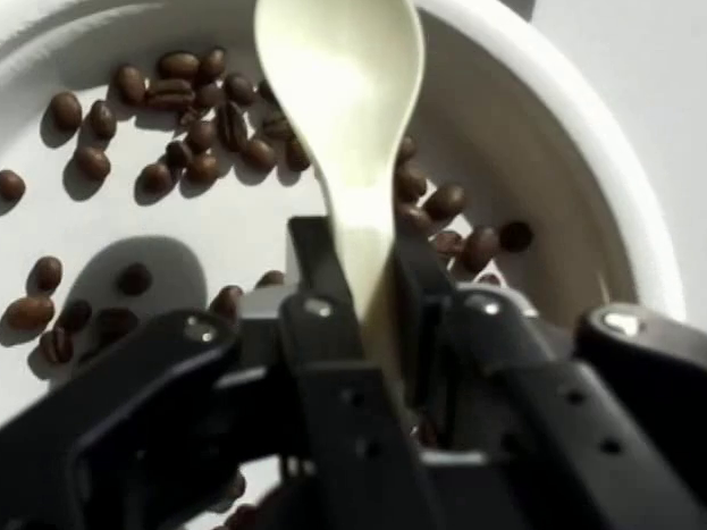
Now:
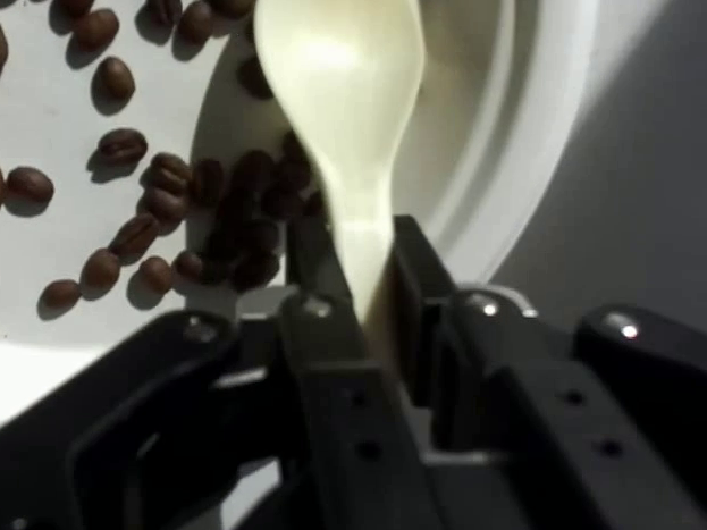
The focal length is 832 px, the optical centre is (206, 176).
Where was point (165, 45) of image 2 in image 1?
hidden
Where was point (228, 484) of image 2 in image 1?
on the gripper
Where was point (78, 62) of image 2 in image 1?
hidden
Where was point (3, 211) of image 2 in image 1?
hidden
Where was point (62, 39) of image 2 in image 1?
hidden
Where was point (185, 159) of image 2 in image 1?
hidden
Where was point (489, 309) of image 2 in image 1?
on the gripper
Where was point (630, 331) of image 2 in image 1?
on the gripper
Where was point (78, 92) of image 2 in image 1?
hidden
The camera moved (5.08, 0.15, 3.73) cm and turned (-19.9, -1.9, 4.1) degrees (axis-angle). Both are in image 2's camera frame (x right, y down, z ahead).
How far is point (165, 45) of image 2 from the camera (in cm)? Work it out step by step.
In image 1: hidden, so can't triangulate
Depth by eye ≈ 18.6 cm
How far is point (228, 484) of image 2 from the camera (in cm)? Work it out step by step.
In image 1: it moves with the camera, so can't triangulate
Depth by eye ≈ 12.4 cm
